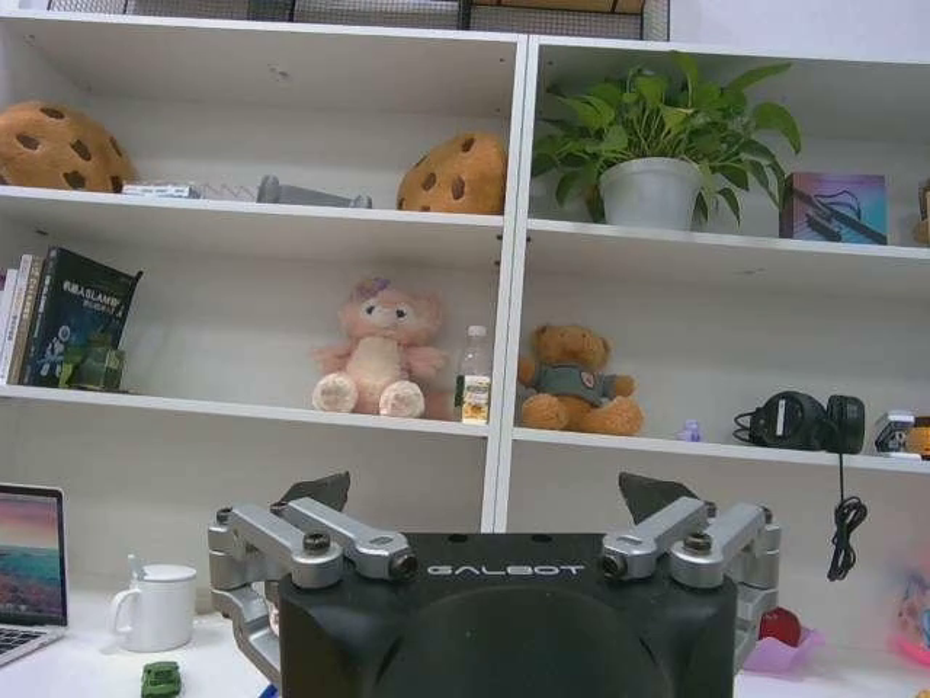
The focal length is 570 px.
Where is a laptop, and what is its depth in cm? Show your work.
Pixel: (29, 562)
Edges: (33, 487), (33, 650)
Size in the image = 650 - 487 = 163 px
Physical size ~ 20.7 cm
Depth = focal length * physical size / size in the image = 570 * 20.7 / 163 = 72.4 cm
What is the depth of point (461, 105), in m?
1.185
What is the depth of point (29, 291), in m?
1.005
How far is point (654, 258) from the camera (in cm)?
102.1
